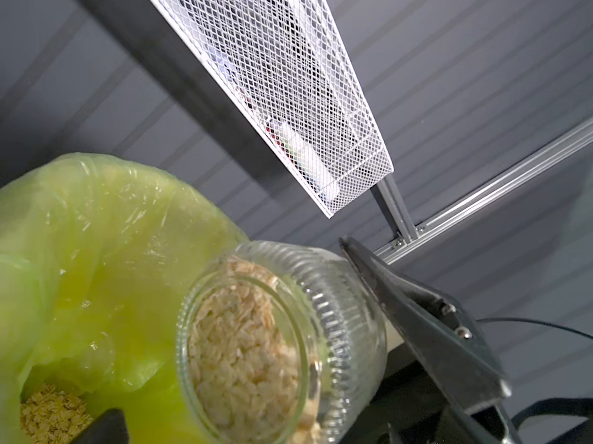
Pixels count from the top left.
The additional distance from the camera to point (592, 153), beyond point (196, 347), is 59.8 cm.
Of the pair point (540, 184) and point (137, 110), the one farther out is point (540, 184).
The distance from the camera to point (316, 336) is 9.5 cm.
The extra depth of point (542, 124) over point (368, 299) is 55.6 cm.
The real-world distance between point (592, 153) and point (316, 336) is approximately 89.0 cm.
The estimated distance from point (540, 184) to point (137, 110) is 81.0 cm.
